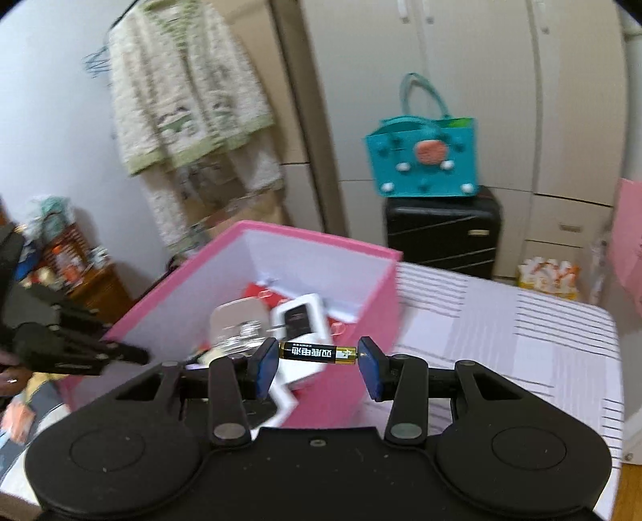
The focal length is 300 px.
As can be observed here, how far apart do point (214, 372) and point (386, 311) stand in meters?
0.205

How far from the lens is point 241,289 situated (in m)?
0.392

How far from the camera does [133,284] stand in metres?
1.460

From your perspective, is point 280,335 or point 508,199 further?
point 508,199

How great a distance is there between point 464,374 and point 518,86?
0.972 metres

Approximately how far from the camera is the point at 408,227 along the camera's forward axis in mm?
840

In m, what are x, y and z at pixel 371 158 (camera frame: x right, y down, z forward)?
(0.156, -0.343, 0.789)

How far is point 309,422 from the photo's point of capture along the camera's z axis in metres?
0.187

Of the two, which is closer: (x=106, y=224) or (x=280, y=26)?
(x=280, y=26)

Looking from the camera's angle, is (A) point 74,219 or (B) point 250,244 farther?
(A) point 74,219

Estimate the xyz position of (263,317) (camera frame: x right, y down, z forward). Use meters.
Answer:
(-0.060, 0.043, 0.328)

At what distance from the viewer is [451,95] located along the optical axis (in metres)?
0.720

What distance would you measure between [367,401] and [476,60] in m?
0.937

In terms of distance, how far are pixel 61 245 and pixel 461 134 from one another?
1.493 meters

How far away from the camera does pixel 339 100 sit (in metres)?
0.877

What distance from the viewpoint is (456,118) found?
752mm

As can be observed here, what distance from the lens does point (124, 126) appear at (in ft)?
2.300

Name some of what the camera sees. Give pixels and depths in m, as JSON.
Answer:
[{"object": "pink box", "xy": [361, 257], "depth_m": 0.286}, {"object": "AA battery", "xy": [317, 354], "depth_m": 0.137}]
